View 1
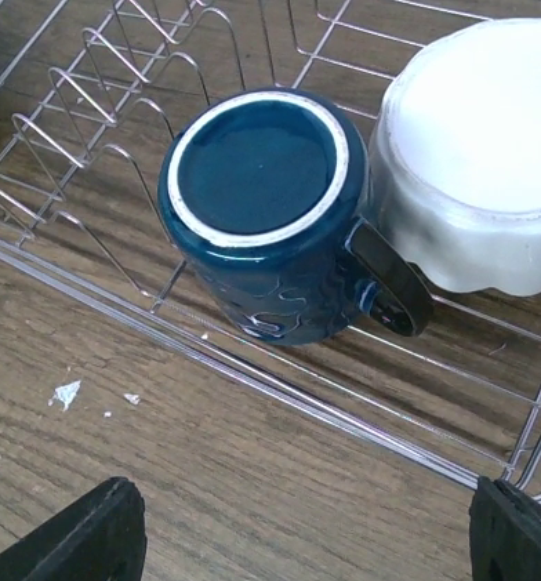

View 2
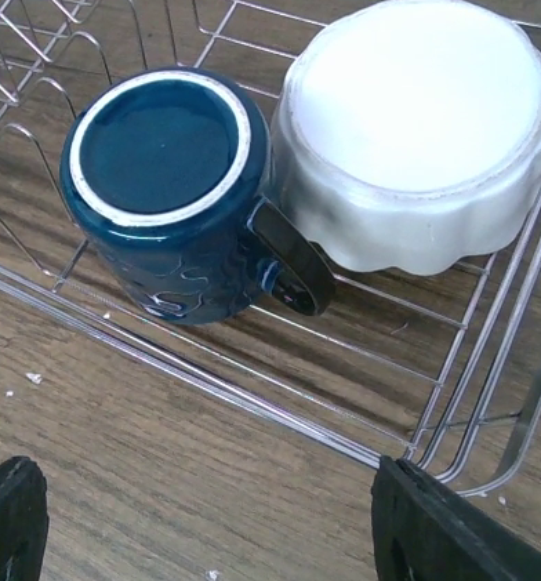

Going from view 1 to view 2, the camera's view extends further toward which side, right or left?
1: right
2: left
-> 1
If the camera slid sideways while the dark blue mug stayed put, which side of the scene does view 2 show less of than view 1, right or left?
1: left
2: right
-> 1
